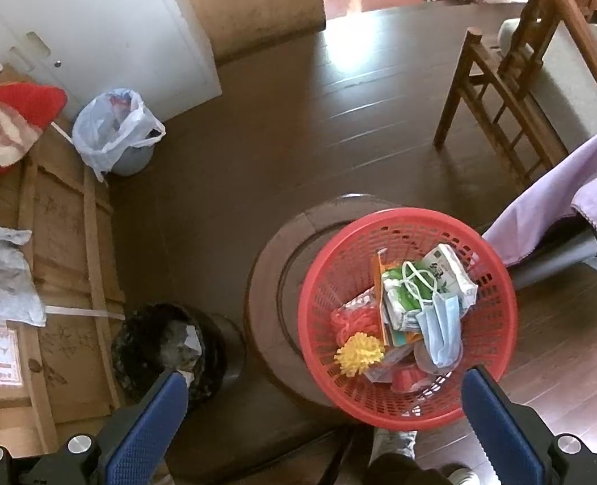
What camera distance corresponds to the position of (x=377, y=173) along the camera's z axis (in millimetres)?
974

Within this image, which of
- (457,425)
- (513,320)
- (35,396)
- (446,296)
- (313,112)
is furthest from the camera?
(313,112)

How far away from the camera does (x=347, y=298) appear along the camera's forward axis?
1.449 ft

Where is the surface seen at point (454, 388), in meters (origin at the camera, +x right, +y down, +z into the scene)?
(0.155, 0.144, 0.302)

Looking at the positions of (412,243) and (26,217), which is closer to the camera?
(412,243)

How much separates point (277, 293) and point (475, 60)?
0.607m

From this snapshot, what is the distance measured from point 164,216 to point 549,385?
1.229m

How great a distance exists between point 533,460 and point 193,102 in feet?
4.241

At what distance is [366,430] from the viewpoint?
2.475 ft

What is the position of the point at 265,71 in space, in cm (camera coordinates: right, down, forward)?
(-13.2, -64.1, 119.6)

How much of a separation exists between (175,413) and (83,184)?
1.046 metres

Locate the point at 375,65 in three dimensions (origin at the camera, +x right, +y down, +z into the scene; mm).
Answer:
(269, -655, 1143)

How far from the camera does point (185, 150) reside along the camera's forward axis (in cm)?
110.8

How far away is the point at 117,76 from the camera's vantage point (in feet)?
2.935

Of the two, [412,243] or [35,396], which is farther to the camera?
[35,396]

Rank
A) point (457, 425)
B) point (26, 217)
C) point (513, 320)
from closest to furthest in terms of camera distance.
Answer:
point (513, 320) < point (26, 217) < point (457, 425)

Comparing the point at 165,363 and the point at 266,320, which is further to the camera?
the point at 165,363

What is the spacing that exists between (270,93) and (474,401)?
1.209 m

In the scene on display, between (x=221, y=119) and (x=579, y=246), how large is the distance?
1102 millimetres

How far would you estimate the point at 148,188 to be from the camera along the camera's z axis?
42.55 inches

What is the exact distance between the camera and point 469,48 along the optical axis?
588 mm

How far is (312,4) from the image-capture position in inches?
49.64

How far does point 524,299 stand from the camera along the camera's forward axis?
0.788 metres
